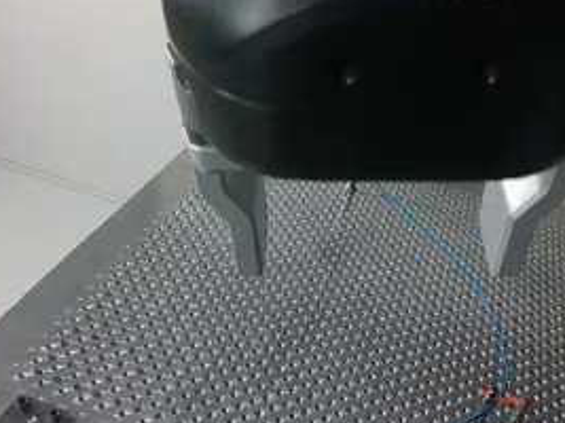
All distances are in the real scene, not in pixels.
> Give me the direct distance from pixel (511, 305) to pixel (216, 364). A rough figure will do.
Approx. 38 centimetres.
> Is pixel (216, 364) more remote from the camera than pixel (415, 189)? Return a boolean.
False
> Pixel (303, 396) or pixel (85, 221): which one is farther away from the camera?
Pixel (85, 221).
> how far is pixel (293, 221) from pixel (303, 396) in real life
A rough figure will do.
Approx. 29 centimetres.
> Along the viewing direction, how far away is pixel (138, 7)? A rough figure will do.
Approx. 164 centimetres.
